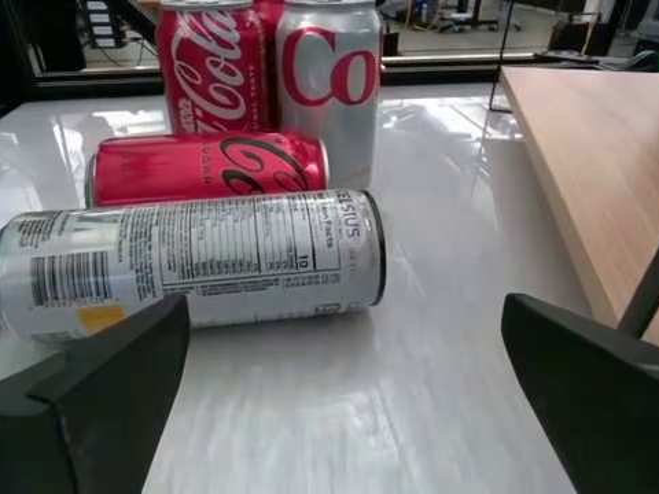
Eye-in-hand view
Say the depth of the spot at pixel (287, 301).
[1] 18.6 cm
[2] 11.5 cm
1
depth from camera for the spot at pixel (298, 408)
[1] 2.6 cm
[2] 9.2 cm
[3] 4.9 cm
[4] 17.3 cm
4
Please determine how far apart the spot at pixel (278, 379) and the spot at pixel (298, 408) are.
1.7 cm
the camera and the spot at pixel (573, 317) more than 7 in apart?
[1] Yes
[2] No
2
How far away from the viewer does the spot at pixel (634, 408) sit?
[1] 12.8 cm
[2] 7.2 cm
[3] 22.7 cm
2
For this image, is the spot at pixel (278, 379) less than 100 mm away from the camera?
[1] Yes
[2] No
2
